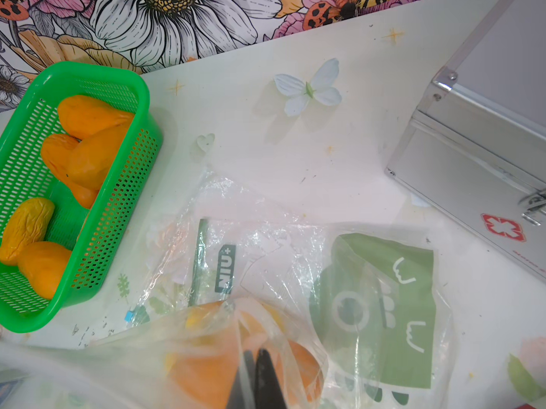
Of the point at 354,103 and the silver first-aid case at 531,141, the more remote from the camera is the point at 354,103.
